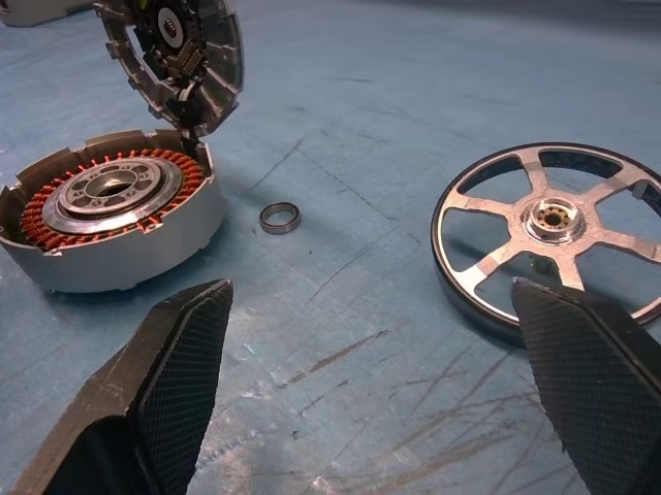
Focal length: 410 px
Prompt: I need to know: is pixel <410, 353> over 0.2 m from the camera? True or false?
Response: false

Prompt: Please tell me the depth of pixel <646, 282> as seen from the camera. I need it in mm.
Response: 157 mm

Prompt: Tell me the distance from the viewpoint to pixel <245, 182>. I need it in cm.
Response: 23.5 cm

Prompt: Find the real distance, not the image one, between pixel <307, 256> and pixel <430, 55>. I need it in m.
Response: 0.267 m

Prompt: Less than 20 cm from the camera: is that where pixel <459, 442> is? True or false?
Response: true

